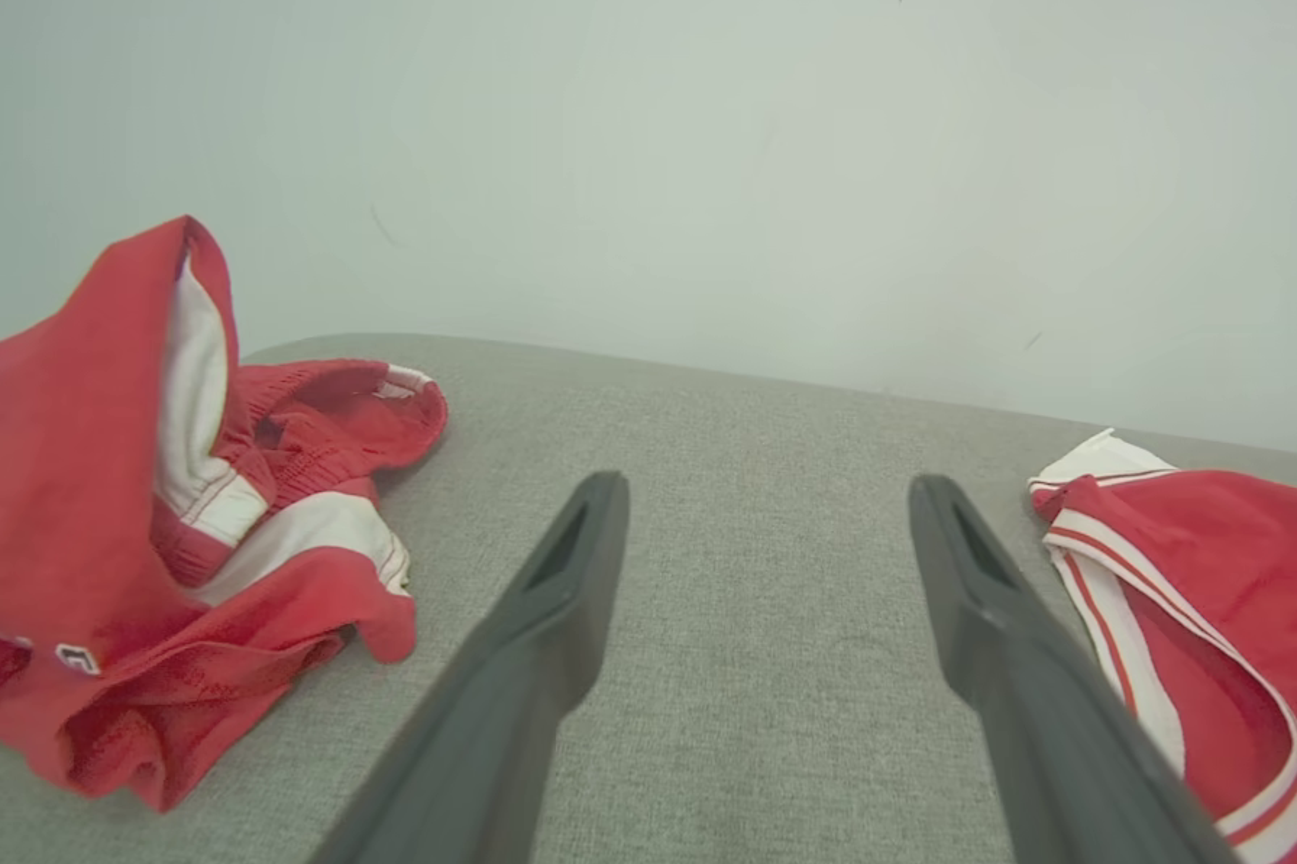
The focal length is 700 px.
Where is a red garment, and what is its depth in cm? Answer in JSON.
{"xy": [133, 547], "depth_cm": 17.7}
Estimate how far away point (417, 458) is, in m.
0.32
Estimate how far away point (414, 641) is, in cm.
23.4
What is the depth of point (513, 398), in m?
0.40
